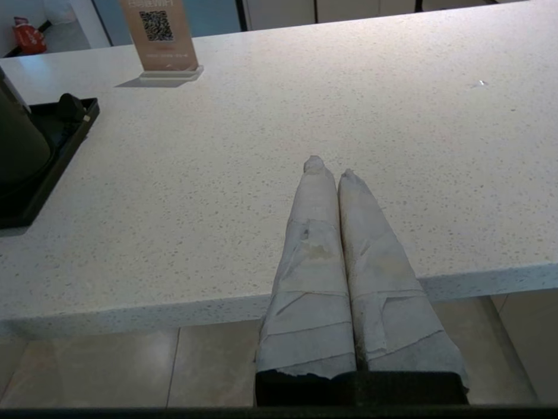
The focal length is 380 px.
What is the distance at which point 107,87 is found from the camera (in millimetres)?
617

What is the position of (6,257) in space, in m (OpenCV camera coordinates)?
(-0.255, 0.045, 0.372)

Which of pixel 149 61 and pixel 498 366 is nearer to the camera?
pixel 149 61

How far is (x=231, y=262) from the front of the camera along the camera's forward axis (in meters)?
0.327

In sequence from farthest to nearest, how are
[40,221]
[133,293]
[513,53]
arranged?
[513,53] > [40,221] > [133,293]

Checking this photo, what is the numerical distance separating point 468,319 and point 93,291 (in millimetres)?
1118

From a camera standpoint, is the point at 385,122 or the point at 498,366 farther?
the point at 498,366

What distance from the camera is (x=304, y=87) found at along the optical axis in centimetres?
53.8

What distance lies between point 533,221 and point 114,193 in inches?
16.20

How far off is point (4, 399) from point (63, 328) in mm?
1234

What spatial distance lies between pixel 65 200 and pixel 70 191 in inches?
0.60

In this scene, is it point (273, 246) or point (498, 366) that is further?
point (498, 366)

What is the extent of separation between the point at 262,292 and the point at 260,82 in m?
0.366

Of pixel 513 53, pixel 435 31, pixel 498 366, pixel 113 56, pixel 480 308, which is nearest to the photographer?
pixel 513 53

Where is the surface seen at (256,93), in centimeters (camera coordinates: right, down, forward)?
(-3.1, -16.5, 54.3)

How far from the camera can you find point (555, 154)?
1.226ft

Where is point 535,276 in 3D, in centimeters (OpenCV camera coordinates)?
(21.2, 5.5, 29.9)

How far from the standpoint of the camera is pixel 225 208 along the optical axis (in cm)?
37.8

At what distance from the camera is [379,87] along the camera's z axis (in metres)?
0.514

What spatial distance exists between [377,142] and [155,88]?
1.174 feet

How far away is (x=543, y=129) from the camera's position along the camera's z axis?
40.4 cm

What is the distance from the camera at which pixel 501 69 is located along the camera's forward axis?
0.512m

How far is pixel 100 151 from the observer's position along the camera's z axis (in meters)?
0.481
